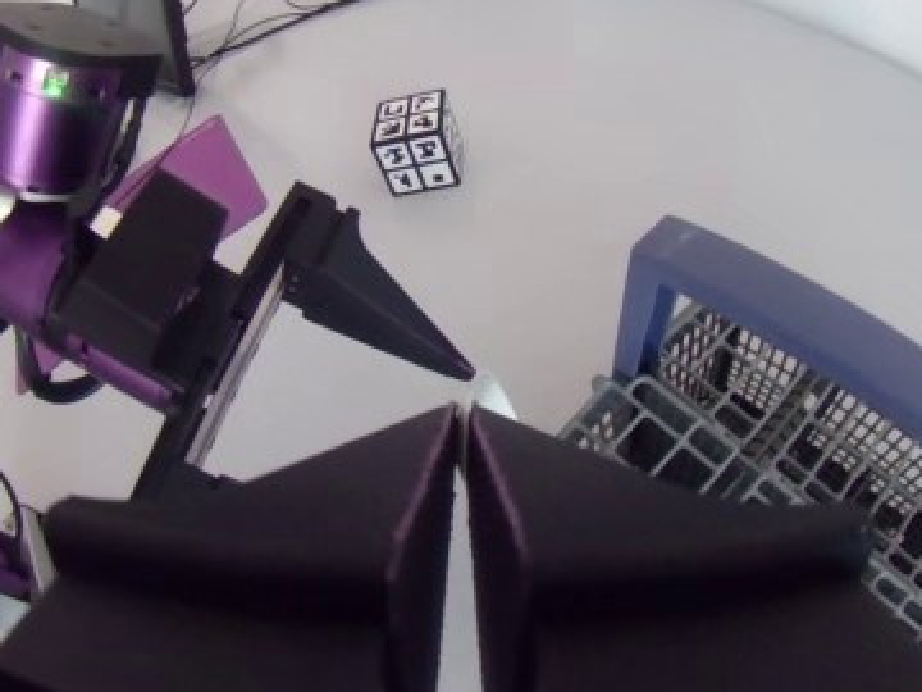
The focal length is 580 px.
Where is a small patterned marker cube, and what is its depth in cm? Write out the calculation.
Position in the image: (418, 139)
Edges: (405, 94), (423, 190)
Size in the image = √((423 − 405)² + (190 − 94)²) = 98 px
Actual size ≈ 8.3 cm
Depth = focal length × actual size / size in the image = 580 × 8.3 / 98 = 49.1 cm
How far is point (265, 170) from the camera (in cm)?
57.7
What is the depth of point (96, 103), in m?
0.151
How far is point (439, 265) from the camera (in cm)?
43.7
